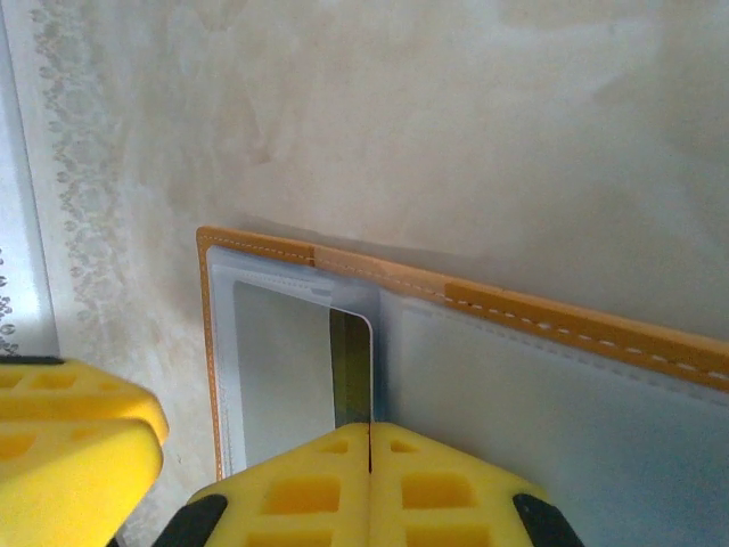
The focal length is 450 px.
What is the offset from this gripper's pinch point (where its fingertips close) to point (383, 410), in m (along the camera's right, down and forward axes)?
(0.004, -0.006, 0.008)

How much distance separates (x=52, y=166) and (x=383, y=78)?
39.4 centimetres

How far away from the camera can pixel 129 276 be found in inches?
9.96

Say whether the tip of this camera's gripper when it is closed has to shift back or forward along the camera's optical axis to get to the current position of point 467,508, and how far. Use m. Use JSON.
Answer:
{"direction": "back", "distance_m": 0.033}

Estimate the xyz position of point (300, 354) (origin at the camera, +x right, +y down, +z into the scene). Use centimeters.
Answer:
(-1.7, 2.1, 12.0)

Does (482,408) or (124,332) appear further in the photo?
(124,332)

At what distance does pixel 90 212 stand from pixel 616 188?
325 mm

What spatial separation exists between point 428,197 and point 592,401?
0.045 m

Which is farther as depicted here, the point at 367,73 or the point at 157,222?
the point at 157,222

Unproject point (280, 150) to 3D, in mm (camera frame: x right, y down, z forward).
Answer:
(-23, -34, 121)

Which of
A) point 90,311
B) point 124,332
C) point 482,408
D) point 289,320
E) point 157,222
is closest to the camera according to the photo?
point 482,408

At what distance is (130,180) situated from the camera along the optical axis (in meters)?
0.224

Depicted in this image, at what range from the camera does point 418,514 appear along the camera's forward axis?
0.195ft

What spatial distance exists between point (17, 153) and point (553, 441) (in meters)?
0.645

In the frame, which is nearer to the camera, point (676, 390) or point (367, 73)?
point (676, 390)

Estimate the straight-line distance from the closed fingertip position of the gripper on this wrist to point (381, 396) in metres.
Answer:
0.012

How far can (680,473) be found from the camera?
0.201 ft

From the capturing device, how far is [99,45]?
0.226 metres

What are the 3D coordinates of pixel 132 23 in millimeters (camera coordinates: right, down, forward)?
(-98, -108, 188)

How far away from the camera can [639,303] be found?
62mm

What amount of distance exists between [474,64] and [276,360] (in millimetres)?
93

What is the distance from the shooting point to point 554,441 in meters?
0.075

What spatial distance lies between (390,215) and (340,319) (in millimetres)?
27

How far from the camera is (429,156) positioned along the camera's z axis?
85mm

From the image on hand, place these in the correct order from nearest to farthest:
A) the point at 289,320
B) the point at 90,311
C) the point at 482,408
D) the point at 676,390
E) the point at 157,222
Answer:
the point at 676,390, the point at 482,408, the point at 289,320, the point at 157,222, the point at 90,311

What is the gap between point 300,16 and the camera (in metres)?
0.106

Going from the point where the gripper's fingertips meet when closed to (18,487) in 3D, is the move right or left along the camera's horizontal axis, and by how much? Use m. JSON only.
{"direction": "left", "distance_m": 0.066}
